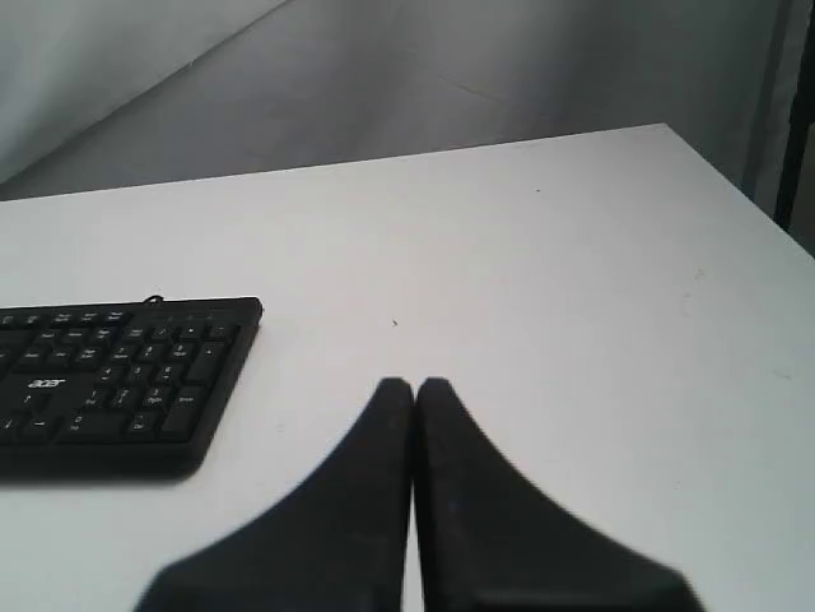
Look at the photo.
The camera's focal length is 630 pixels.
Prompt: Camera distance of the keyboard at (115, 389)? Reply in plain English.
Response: The image puts the keyboard at a depth of 372 mm.

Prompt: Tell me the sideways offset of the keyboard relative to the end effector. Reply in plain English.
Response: The lateral move that lines the hand up with the keyboard is 170 mm to the left.

